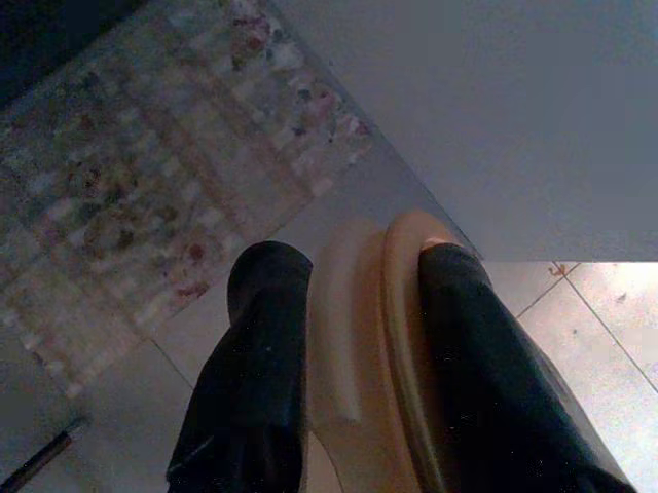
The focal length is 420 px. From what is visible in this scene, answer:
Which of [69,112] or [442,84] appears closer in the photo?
[442,84]

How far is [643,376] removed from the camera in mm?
698

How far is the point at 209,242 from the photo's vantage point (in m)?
0.671

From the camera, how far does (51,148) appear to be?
646mm

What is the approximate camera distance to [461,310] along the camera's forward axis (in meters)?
0.064

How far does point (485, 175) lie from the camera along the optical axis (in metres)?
0.482

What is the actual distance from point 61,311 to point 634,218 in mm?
757

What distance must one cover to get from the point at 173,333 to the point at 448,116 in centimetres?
52.8

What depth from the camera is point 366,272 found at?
0.260 feet

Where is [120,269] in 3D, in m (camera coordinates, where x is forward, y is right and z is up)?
(0.661, -0.338, -0.040)

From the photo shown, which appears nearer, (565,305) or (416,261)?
(416,261)

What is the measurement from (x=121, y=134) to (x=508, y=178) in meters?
0.572

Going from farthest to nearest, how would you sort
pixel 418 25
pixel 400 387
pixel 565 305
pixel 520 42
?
pixel 565 305
pixel 418 25
pixel 520 42
pixel 400 387

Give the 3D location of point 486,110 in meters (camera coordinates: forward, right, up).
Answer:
(0.394, 0.146, 0.128)

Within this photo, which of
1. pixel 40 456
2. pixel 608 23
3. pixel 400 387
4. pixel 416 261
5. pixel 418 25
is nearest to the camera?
pixel 400 387

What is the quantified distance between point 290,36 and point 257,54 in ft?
0.199

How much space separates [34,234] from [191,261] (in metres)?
0.246

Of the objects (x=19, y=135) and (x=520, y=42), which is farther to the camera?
(x=19, y=135)

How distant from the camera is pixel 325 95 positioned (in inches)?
26.77

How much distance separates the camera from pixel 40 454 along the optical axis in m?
0.593

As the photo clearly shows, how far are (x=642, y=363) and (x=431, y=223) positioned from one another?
805mm

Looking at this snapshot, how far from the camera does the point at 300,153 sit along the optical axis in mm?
678

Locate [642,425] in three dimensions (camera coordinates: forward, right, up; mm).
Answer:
(696, 521, -306)
